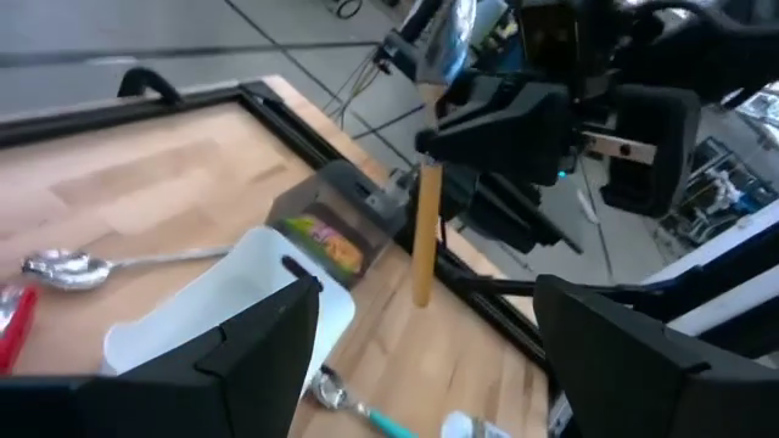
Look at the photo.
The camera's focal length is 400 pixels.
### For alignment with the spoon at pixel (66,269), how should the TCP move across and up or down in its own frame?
left by 11 in, down by 4 in

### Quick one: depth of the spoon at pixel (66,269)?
13 in

